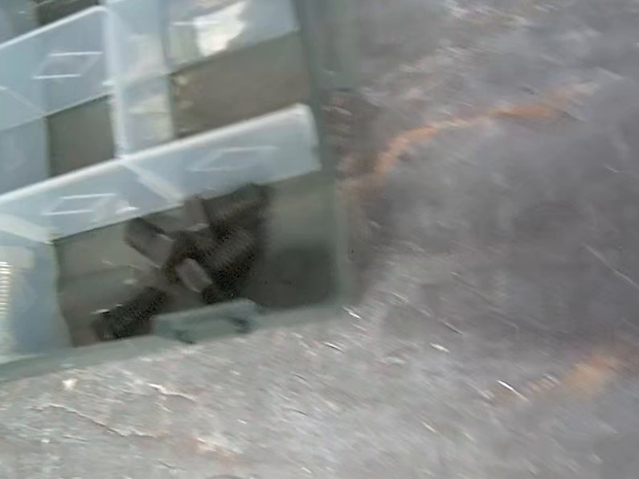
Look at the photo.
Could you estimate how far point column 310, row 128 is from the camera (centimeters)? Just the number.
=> 19.9
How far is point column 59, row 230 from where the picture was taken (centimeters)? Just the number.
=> 25.1
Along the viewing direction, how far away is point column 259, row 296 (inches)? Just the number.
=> 9.4
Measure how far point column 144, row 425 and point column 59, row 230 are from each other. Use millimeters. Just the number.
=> 97
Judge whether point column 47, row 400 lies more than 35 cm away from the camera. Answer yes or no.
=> no
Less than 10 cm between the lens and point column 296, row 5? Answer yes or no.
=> no
